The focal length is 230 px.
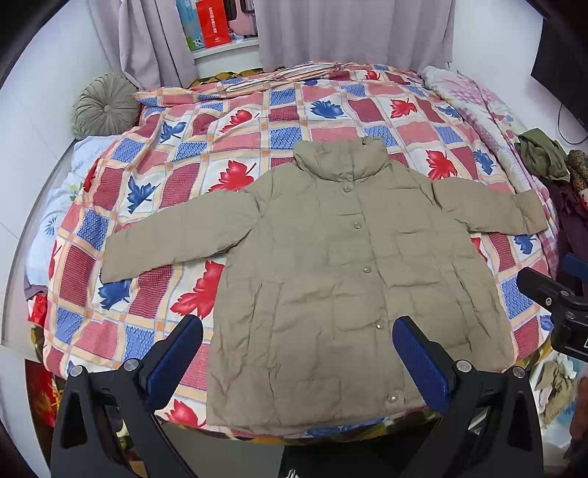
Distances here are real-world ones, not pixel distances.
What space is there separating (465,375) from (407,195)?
49.5 centimetres

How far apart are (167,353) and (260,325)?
0.296 meters

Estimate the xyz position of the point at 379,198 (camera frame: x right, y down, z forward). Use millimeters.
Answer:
(189, -120, 483)

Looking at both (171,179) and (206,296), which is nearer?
(206,296)

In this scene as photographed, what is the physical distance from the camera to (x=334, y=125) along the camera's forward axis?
62.6 centimetres

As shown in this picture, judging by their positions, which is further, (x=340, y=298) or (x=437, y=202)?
(x=437, y=202)

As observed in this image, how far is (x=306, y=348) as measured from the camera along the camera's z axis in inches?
13.10

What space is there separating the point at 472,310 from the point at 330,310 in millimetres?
282

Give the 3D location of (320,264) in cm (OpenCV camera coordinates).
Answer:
(4.4, 2.3, 40.8)

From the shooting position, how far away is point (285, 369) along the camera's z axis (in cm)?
31.9

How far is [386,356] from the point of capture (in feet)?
0.993

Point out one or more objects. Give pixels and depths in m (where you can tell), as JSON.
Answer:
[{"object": "patchwork leaf-print quilt", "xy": [235, 147], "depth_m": 0.590}, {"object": "large khaki padded jacket", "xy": [342, 279], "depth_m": 0.387}, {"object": "round green cushion", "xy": [105, 105]}]

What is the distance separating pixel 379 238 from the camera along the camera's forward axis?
0.434m

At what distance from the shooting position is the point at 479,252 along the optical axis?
1.338 ft

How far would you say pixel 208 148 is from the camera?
1.956ft

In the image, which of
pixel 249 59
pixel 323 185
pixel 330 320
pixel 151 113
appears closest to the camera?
pixel 330 320

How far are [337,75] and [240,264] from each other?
0.897 metres

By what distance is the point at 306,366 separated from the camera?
1.039ft
